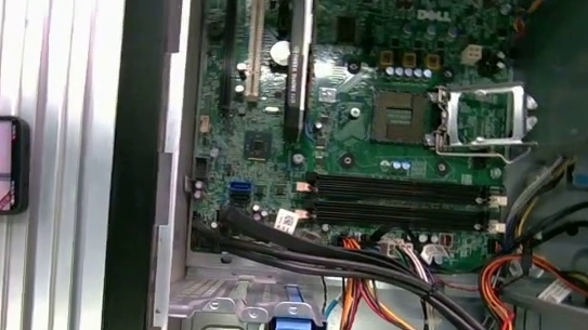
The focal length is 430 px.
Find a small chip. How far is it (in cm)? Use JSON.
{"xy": [344, 23], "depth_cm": 33.8}
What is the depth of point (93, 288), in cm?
35.5
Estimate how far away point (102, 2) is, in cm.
35.6
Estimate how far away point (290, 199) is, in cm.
33.4
